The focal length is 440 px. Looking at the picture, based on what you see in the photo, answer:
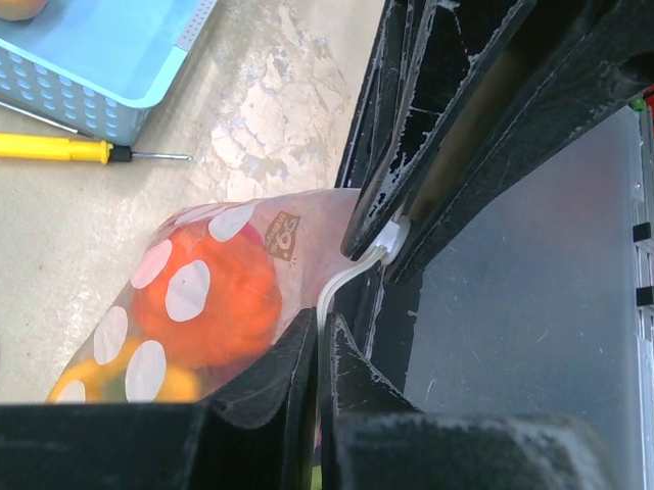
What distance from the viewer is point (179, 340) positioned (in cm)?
20.9

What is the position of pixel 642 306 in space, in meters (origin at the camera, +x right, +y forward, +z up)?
(0.478, 0.643, -0.094)

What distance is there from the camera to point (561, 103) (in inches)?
3.27

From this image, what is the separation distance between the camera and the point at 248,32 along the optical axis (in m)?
0.469

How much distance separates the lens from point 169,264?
0.234 meters

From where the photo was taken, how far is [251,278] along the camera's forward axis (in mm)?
204

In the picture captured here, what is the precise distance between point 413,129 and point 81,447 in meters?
0.086

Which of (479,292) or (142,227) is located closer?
(142,227)

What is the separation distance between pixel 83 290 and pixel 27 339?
1.86 inches

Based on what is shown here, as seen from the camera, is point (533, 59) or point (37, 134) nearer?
point (533, 59)

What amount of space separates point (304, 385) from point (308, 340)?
25mm

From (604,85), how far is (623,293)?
0.693 m

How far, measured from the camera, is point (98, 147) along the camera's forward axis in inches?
13.80

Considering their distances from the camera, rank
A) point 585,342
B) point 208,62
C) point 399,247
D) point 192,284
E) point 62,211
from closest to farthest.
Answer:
point 399,247 < point 192,284 < point 62,211 < point 208,62 < point 585,342

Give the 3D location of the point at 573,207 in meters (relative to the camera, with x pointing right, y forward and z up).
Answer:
(0.368, 0.639, 0.055)

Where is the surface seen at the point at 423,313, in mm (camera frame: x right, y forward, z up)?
(103, 463, -73)

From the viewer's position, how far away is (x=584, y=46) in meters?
0.075

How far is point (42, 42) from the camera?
0.368 metres

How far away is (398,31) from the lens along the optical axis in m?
0.129

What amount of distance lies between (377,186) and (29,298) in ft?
1.016

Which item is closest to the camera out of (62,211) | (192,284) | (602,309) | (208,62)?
(192,284)

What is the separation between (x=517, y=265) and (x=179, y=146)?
0.419 meters

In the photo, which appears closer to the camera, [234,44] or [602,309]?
[234,44]
